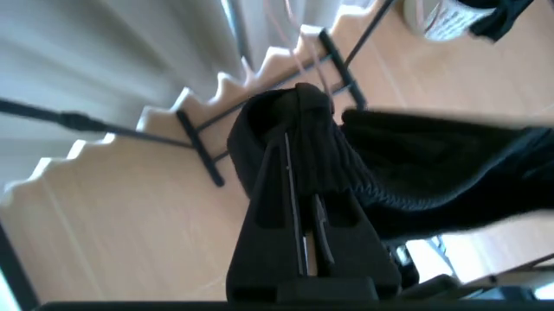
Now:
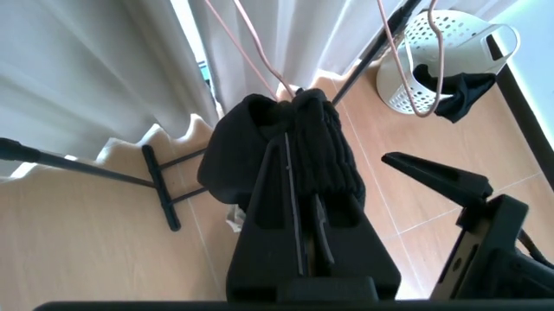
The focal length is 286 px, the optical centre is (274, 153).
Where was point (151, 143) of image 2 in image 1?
[184, 108]
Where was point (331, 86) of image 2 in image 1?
[355, 26]
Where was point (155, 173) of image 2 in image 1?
[193, 136]
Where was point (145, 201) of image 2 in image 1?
[188, 163]
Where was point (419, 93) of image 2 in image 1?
[456, 13]
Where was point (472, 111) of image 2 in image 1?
[516, 25]
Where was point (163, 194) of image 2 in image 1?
[204, 155]
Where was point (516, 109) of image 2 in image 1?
out of view
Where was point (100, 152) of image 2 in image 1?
[139, 121]
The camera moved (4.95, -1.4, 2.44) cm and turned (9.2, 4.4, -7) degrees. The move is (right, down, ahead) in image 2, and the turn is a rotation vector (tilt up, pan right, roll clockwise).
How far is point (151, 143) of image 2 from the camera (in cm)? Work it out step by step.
In image 1: (184, 108)
Lens distortion: small
Without the rotation = (184, 108) rotated by (-9.2, -4.4, 7) degrees = (164, 142)
Shift in x = 164 - 151 = 13 px
Pixels from centre = 164 - 274 = -110 px
Depth = (focal length * move right - pixels from centre * move ahead) / shift = (286 * 4.95 - (-110) * 2.44) / 13 = (1415.7 - (-268.4)) / 13 = 1684.1 / 13 = 129.5 cm
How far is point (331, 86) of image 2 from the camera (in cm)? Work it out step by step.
In image 1: (355, 26)
Lens distortion: small
Without the rotation = (355, 26) rotated by (-9.2, -4.4, 7) degrees = (339, 88)
Shift in x = 339 - 331 = 8 px, too small to triangulate
Depth: about 140.7 cm
